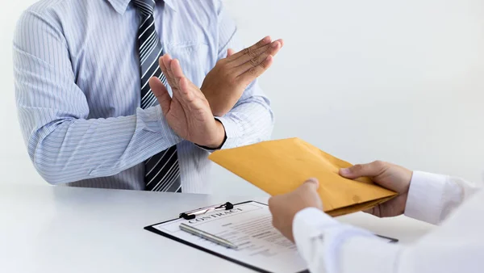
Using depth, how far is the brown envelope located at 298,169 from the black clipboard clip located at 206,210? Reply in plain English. The distance from the brown envelope located at 298,169 to the black clipboard clip located at 206,210 is 0.2 m.
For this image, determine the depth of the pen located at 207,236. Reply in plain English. Looking through the camera, the pen located at 207,236 is about 1.2 m away.
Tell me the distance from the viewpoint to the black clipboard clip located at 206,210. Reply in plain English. Measured from the camera, the black clipboard clip located at 206,210 is 1.4 m away.
